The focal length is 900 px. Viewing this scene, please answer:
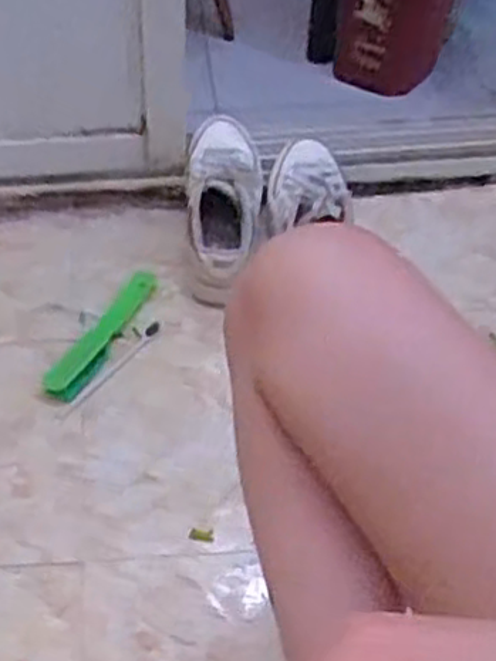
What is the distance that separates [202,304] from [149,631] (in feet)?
1.366

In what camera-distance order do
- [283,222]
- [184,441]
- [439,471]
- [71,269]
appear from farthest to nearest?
[71,269]
[283,222]
[184,441]
[439,471]

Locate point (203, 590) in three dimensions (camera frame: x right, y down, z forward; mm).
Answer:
(-42, 250, 842)

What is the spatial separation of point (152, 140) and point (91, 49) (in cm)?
14.8

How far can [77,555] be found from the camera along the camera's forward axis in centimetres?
85.1

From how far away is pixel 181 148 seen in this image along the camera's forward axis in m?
1.178

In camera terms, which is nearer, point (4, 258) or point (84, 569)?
point (84, 569)

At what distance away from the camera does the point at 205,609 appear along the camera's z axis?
827mm

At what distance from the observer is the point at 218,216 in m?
1.082

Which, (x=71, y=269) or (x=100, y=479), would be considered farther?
(x=71, y=269)

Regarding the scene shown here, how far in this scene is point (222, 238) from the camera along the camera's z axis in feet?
3.586

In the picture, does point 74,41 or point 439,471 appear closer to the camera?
point 439,471

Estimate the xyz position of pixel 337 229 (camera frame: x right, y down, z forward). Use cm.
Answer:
(5.3, -6.0, 57.1)

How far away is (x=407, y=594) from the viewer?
0.541 metres

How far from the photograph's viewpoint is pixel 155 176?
47.59 inches

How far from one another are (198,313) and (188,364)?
79 millimetres

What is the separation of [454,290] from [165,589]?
0.528 m

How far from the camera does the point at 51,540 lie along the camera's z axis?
860 mm

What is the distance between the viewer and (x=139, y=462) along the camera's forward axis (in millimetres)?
932

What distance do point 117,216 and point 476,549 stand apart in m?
0.809

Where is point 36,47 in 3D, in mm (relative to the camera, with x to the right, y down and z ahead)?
(-244, -321, 1051)

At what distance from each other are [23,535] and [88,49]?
1.840 feet

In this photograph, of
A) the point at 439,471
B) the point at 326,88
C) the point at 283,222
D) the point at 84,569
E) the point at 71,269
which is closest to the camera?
the point at 439,471
